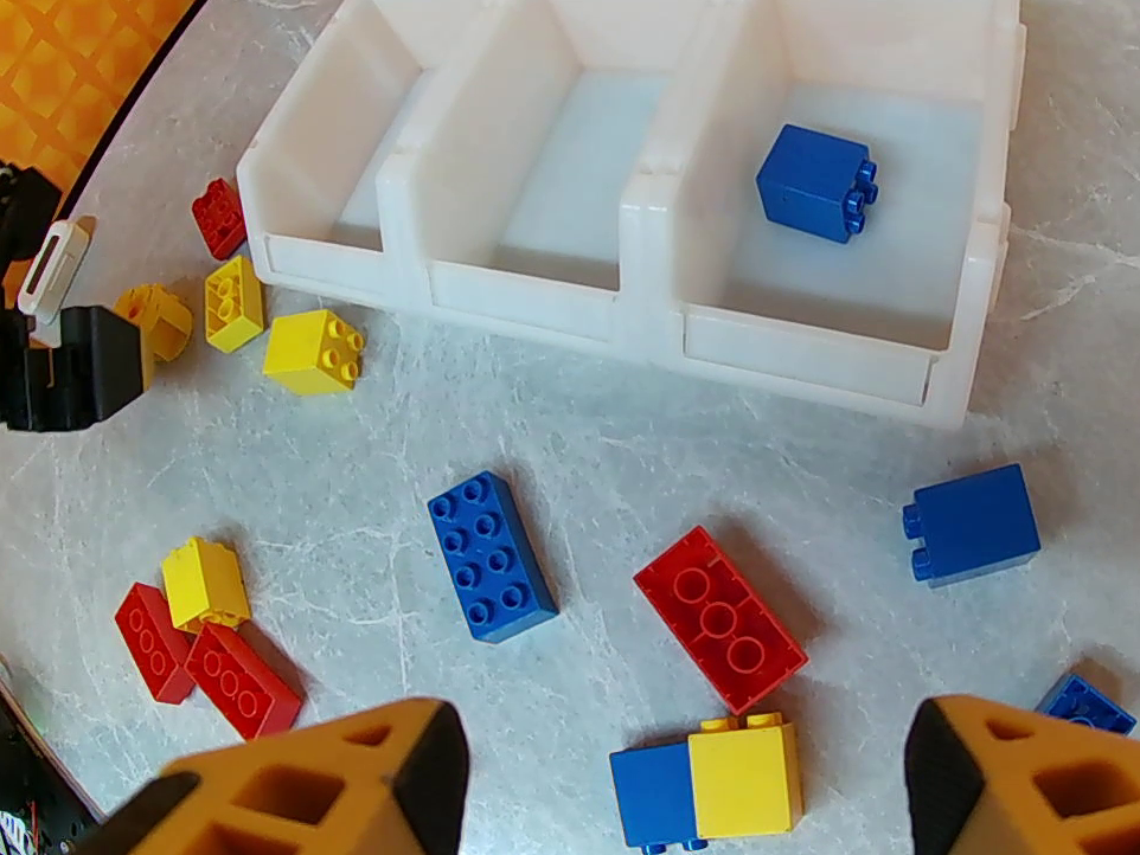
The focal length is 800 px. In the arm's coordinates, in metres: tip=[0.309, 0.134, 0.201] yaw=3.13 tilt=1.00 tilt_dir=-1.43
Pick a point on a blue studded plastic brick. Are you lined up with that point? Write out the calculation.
Blue studded plastic brick: at (498, 582)
Going straight down, the gripper lands at: (802, 715)
Offset right in the picture ≈ -0.114 m
Offset up in the picture ≈ 0.054 m
Picture right, in the arm's axes = (cos(yaw), sin(yaw)) = (cos(3.13), sin(3.13)) = (-1.000, 0.012)
Picture up, in the arm's axes = (-sin(yaw), cos(yaw)) = (-0.012, -1.000)
Move = offset right × picture right + offset up × picture up = -0.114 × (-1.000, 0.012) + 0.054 × (-0.012, -1.000) = (0.113, -0.055) m
Goal = tip + move = (0.309, 0.134) + (0.113, -0.055) = (0.422, 0.079) m
Distance to move = √(0.113² + (-0.055)²) = 0.126 m
Lined up (within 0.02 m)? 0.126 ≥ 0.02, so no
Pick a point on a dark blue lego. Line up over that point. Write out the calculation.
Dark blue lego: at (655, 801)
Going straight down, the gripper lands at: (802, 715)
Offset right in the picture ≈ -0.052 m
Offset up in the picture ≈ -0.031 m
Picture right, in the arm's axes = (cos(yaw), sin(yaw)) = (cos(3.13), sin(3.13)) = (-1.000, 0.012)
Picture up, in the arm's axes = (-sin(yaw), cos(yaw)) = (-0.012, -1.000)
Move = offset right × picture right + offset up × picture up = -0.052 × (-1.000, 0.012) + (-0.031) × (-0.012, -1.000) = (0.052, 0.030) m
Goal = tip + move = (0.309, 0.134) + (0.052, 0.030) = (0.361, 0.164) m
Distance to move = √(0.052² + 0.030²) = 0.060 m
Lined up before the move (within 0.02 m)? 0.060 ≥ 0.02, so no
